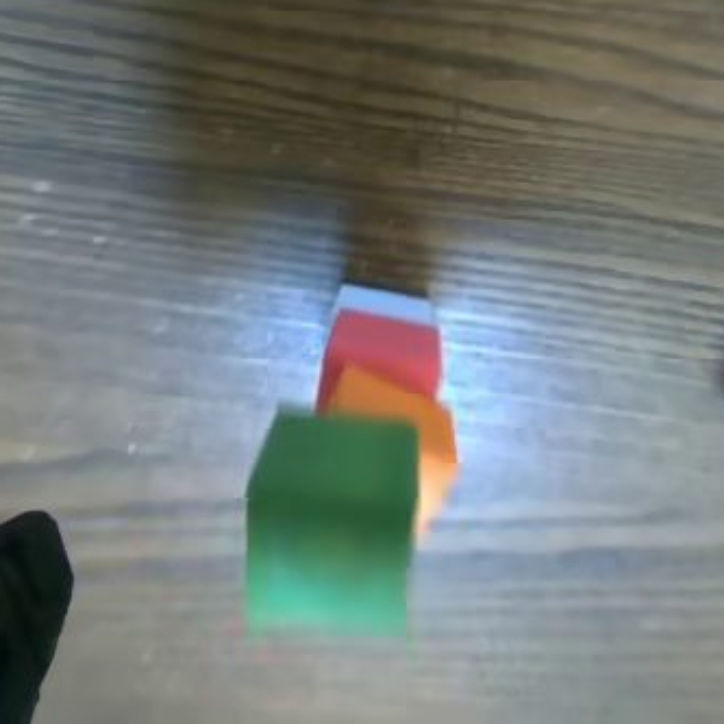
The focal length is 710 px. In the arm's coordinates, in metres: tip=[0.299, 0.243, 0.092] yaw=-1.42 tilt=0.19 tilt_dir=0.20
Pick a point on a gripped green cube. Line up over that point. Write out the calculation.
Gripped green cube: pixel (331, 488)
Spot straight below the gripper: (405, 543)
Error right in the picture ≈ -0.011 m
Error up in the picture ≈ 0.006 m
Picture right, in the arm's axes = (cos(yaw), sin(yaw)) = (cos(-1.42), sin(-1.42)) = (0.150, -0.989)
Picture up, in the arm's axes = (-sin(yaw), cos(yaw)) = (0.989, 0.150)
Move = error right × picture right + error up × picture up = -0.011 × (0.150, -0.989) + 0.006 × (0.989, 0.150) = (0.004, 0.012) m
New position = tip + move = (0.299, 0.243) + (0.004, 0.012) = (0.303, 0.255) m
Length of the move = √(0.004² + 0.012²) = 0.013 m
Lined up to begin with (within 0.02 m)? 0.013 < 0.02, so yes
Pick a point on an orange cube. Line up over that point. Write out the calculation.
Orange cube: pixel (366, 396)
Spot straight below the gripper: (405, 543)
Error right in the picture ≈ -0.008 m
Error up in the picture ≈ 0.006 m
Picture right, in the arm's axes = (cos(yaw), sin(yaw)) = (cos(-1.42), sin(-1.42)) = (0.150, -0.989)
Picture up, in the arm's axes = (-sin(yaw), cos(yaw)) = (0.989, 0.150)
Move = error right × picture right + error up × picture up = -0.008 × (0.150, -0.989) + 0.006 × (0.989, 0.150) = (0.005, 0.009) m
New position = tip + move = (0.299, 0.243) + (0.005, 0.009) = (0.304, 0.252) m
Length of the move = √(0.005² + 0.009²) = 0.010 m
Lined up to begin with (within 0.02 m)? 0.010 < 0.02, so yes
